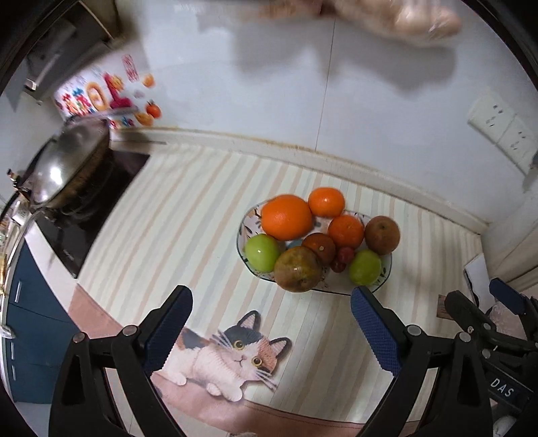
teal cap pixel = Teal cap not visible
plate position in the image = (385, 277)
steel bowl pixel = Not found
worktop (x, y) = (188, 215)
